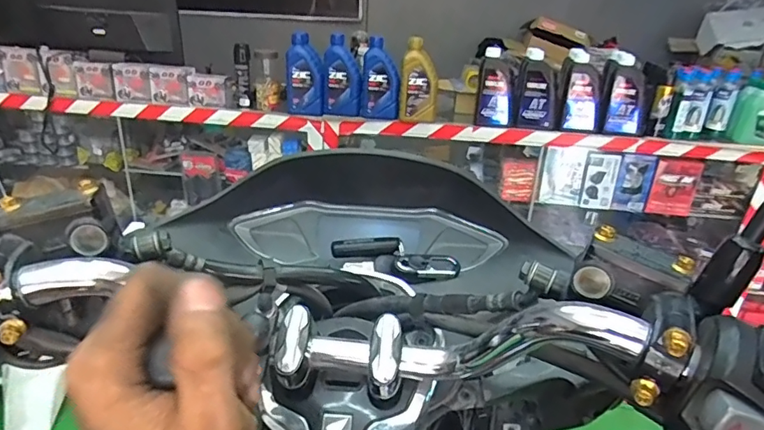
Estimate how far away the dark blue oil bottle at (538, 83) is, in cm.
152.5
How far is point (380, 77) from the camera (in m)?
1.513
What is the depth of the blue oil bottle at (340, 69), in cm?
156.4
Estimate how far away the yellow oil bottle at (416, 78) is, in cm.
153.1
